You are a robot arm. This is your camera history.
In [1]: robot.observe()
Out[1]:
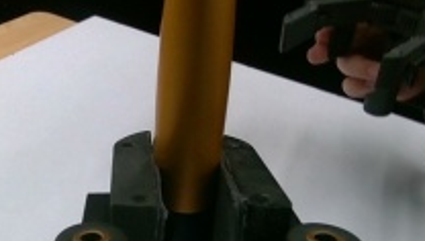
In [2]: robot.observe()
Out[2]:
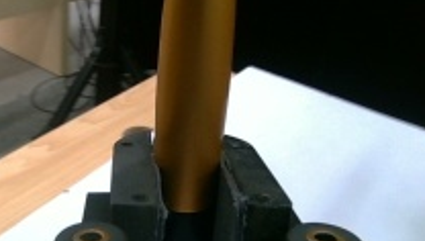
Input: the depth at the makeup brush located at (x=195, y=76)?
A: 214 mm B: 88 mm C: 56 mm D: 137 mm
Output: B
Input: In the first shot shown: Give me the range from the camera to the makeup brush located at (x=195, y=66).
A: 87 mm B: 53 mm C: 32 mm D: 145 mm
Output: A
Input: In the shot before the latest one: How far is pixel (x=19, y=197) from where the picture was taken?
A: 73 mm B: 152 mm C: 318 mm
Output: C
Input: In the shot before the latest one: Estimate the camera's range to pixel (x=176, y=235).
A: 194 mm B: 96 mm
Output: B
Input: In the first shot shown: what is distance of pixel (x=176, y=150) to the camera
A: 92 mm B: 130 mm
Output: A
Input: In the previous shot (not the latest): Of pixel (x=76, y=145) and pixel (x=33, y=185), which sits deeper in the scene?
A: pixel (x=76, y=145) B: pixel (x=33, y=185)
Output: A
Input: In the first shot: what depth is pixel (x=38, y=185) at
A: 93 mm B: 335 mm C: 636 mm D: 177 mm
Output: B
